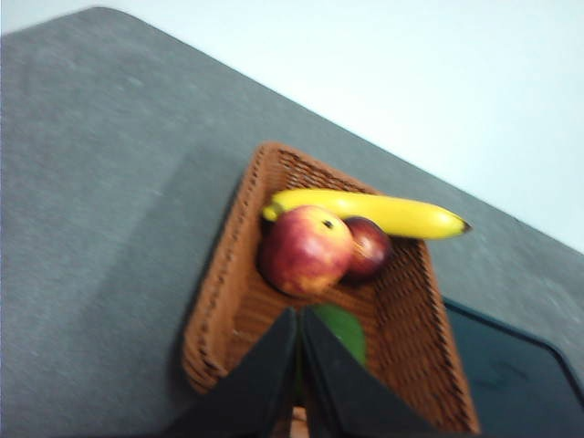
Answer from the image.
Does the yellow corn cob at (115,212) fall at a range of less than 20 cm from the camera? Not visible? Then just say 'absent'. absent
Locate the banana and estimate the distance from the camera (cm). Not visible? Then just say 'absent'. (374,213), 40 cm
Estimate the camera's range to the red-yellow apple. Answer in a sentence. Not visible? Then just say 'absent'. It's roughly 31 cm from the lens.
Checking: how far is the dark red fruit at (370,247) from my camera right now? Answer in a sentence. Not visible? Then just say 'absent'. Its depth is about 36 cm.
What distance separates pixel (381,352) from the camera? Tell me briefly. About 35 cm.
